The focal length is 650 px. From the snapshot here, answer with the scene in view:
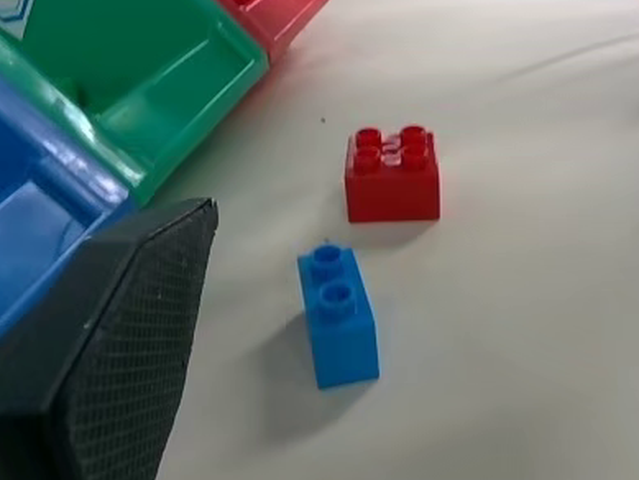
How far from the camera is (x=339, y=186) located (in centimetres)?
25.7

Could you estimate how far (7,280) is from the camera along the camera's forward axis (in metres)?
0.151

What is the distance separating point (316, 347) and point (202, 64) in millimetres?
142

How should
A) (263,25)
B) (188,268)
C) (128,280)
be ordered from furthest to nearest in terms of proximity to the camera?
(263,25) > (188,268) > (128,280)

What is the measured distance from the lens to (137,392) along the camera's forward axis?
0.245 ft

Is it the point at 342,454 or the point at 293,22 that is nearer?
the point at 342,454

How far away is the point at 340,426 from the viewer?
16.3cm

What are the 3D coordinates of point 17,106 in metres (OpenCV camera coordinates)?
(-0.079, -0.036, 0.176)

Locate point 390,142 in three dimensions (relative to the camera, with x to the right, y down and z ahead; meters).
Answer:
(0.027, -0.037, 0.242)

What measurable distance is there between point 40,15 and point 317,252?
190mm

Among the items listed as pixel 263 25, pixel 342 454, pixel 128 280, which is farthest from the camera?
pixel 263 25

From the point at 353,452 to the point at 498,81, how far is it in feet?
0.740

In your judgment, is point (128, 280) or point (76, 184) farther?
point (76, 184)

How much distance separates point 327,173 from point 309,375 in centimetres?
10.9

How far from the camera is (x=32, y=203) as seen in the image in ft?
0.548

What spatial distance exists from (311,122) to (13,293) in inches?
7.10

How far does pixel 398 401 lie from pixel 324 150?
142 millimetres

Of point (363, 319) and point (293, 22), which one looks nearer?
point (363, 319)

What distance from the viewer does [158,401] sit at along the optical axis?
8.1 centimetres

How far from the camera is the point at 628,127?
266mm

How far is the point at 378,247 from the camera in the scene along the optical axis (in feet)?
0.728

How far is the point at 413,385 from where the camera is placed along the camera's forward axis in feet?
0.557

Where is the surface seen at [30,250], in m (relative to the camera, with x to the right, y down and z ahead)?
(-0.067, 0.002, 0.159)
